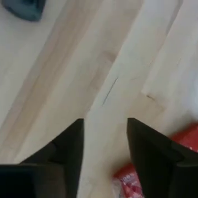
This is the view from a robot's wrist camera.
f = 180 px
Query: How much left-right adjustment before the fingers are lined up with the packet @ (192,137)? Use a full sentence.
Result: Centering the tool tip on the packet @ (192,137) calls for a sideways translation of 11 centimeters right.
Query: Which way in the onboard image, up or down, gets the tool pointing at the packet @ (192,137)? Use a full sentence.
Result: Aiming the end effector at the packet @ (192,137) requires, in the camera image, a move down.
Query: What is the depth value of the packet @ (192,137)? Use a full sentence.
Result: Along the camera's viewing axis, the packet @ (192,137) is 22 centimeters out.
